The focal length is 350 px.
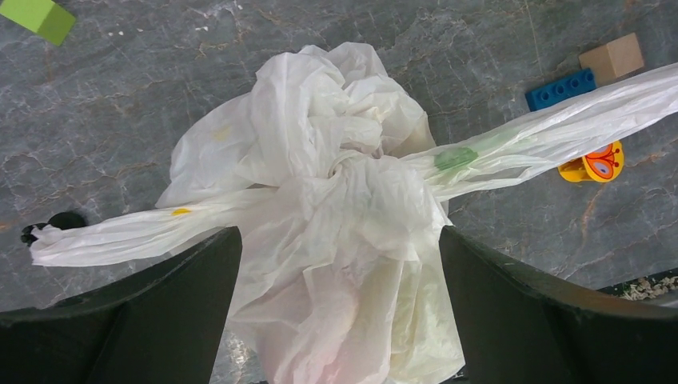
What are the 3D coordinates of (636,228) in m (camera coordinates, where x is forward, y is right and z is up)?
(0.338, 0.287, -0.034)

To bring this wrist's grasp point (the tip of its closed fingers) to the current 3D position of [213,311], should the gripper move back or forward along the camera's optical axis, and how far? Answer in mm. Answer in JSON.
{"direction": "back", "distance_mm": 32}

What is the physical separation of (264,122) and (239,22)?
15.2 cm

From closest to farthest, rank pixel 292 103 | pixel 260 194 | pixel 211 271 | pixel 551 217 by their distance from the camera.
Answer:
pixel 211 271, pixel 292 103, pixel 260 194, pixel 551 217

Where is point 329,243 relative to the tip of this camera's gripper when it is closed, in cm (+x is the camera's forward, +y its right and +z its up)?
(1.6, -0.5, -0.6)

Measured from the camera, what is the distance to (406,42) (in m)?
0.291

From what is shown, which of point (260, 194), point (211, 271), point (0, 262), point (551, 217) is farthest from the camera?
point (551, 217)

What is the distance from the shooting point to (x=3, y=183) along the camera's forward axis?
24.8 centimetres

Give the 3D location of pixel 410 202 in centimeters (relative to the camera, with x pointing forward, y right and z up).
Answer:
(16.4, 3.1, -0.4)

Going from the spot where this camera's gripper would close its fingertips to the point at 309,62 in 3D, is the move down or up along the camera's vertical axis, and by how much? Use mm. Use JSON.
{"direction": "up", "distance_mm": 76}

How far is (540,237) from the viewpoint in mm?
321

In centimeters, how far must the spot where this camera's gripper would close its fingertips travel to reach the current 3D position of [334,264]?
3.8

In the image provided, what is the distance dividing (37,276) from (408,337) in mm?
272

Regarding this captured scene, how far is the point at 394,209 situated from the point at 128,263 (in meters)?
0.220

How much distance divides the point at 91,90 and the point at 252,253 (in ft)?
0.647

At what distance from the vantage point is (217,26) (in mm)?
267

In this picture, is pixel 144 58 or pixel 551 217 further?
pixel 551 217

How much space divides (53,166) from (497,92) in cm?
36.2

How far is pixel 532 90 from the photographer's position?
1.005 ft

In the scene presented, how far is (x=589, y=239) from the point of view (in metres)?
0.330

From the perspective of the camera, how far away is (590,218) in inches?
12.95

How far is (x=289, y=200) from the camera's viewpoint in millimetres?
165

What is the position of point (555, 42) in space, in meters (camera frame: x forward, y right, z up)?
(0.314, 0.193, 0.139)

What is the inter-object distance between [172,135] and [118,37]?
0.081m

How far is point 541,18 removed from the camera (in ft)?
1.019

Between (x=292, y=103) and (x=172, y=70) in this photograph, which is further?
(x=172, y=70)

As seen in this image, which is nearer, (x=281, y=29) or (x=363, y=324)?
(x=363, y=324)
